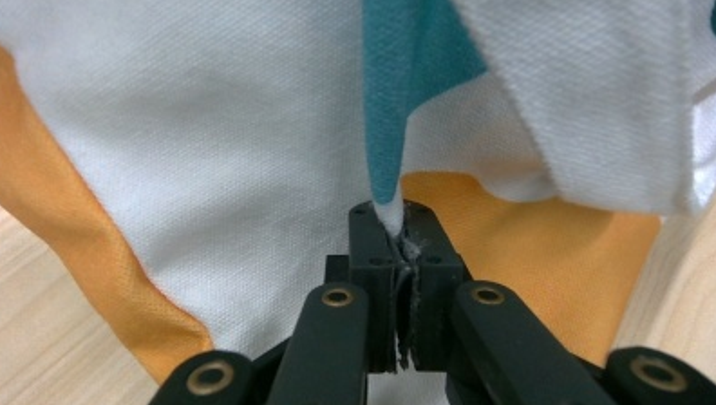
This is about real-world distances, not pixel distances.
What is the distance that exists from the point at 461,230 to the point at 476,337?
84mm

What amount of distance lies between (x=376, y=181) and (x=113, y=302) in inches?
3.73

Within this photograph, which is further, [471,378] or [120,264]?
[120,264]

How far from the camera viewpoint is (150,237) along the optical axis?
0.376ft

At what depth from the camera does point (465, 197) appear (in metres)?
0.142

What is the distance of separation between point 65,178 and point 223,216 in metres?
0.050

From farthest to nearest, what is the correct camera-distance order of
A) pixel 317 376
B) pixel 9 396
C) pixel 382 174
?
pixel 9 396 → pixel 382 174 → pixel 317 376

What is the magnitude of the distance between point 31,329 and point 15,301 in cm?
1.7

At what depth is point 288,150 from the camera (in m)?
0.110

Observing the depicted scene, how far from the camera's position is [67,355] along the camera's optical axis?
0.136m

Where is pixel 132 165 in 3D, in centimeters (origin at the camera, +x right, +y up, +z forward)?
(-6.6, 1.1, 11.4)

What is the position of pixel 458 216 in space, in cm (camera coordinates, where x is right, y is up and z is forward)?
(3.6, -0.5, 14.2)

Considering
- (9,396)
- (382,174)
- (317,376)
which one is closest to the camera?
(317,376)

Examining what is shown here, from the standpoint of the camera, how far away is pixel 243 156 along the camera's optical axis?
0.122 metres

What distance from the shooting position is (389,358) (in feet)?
0.271

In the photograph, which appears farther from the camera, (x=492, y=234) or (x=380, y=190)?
(x=492, y=234)

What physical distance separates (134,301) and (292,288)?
0.160 ft

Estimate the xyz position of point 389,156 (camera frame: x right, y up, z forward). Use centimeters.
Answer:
(0.7, 1.1, 9.0)

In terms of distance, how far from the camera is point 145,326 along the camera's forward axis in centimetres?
12.2

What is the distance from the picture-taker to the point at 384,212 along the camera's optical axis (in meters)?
0.100

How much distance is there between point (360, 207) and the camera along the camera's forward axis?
0.118 m

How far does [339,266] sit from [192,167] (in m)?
0.065
